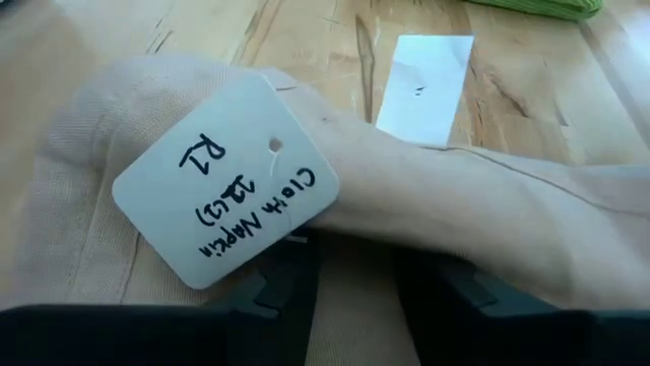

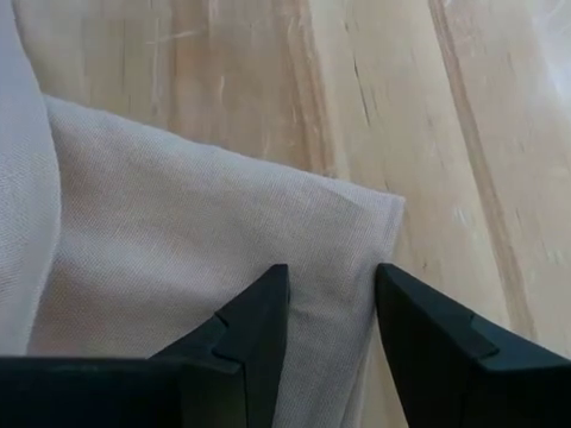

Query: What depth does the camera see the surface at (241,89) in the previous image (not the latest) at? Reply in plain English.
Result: Looks like 3.4 inches.
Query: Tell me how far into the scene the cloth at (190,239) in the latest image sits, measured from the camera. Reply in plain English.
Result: It's about 4.6 inches away.
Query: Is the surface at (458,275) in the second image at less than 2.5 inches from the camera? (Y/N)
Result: N
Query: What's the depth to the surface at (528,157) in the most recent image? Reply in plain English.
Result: It's 5.0 inches away.
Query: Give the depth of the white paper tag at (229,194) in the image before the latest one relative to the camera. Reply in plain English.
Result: 3.5 inches.
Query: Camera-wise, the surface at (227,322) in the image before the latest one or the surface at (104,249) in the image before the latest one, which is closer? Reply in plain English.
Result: Should be the surface at (227,322) in the image before the latest one.
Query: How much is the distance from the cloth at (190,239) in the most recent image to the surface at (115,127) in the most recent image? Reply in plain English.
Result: Around 1.7 inches, point to point.
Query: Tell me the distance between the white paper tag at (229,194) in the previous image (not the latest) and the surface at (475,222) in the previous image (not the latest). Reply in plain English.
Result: That's roughly 2.8 inches.
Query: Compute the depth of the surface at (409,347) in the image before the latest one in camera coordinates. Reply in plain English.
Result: I'd estimate 4.0 inches.
